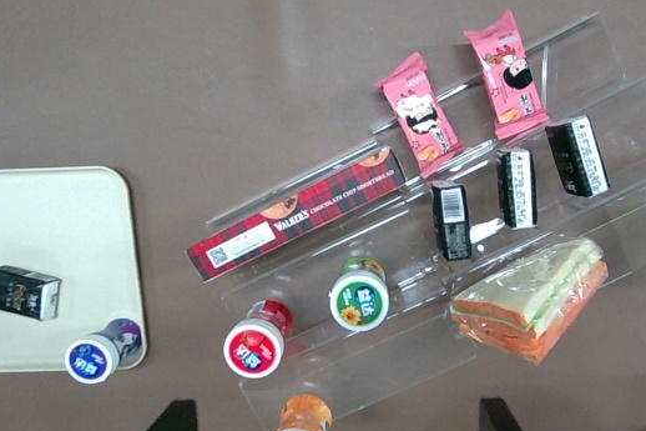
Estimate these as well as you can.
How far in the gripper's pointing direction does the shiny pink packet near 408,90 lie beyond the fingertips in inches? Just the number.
15.1
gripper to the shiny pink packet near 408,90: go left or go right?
right
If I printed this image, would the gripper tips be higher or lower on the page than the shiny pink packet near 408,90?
lower
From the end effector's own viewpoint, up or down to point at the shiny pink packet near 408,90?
up
